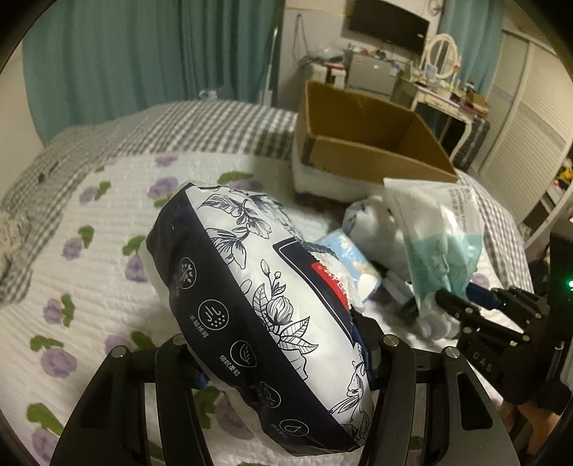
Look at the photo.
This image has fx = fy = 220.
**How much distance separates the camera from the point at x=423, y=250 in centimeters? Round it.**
about 17 cm

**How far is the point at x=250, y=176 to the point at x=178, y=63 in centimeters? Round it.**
about 204 cm

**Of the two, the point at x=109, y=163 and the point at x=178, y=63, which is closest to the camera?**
the point at x=109, y=163

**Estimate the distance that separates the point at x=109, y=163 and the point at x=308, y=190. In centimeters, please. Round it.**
about 38 cm

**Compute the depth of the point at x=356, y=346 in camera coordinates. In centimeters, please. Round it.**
about 7 cm

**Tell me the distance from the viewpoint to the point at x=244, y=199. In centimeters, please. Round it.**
about 9 cm

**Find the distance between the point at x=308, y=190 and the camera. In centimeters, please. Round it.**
about 26 cm

